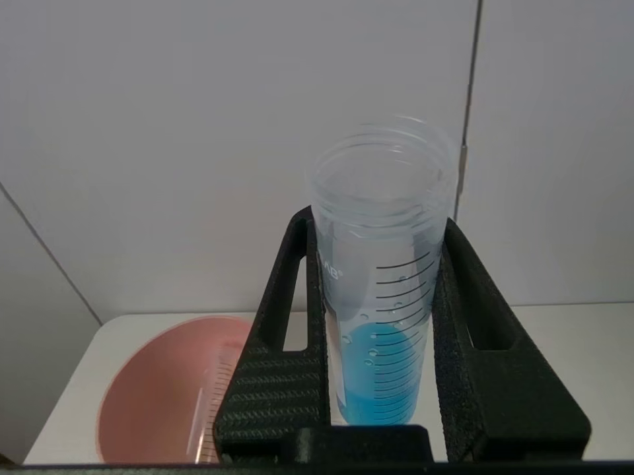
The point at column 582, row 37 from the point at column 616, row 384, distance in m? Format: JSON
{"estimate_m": 0.306}
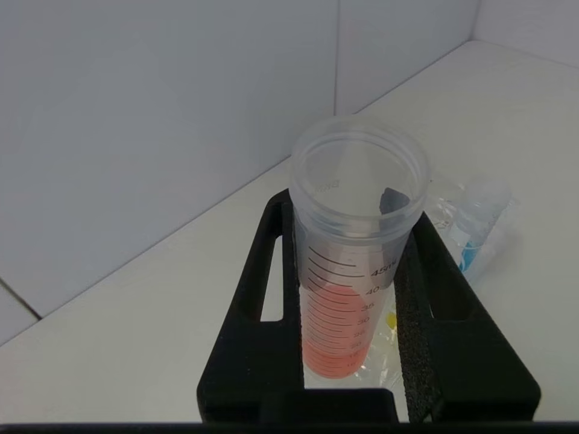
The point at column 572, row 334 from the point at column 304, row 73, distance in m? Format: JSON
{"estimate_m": 0.370}
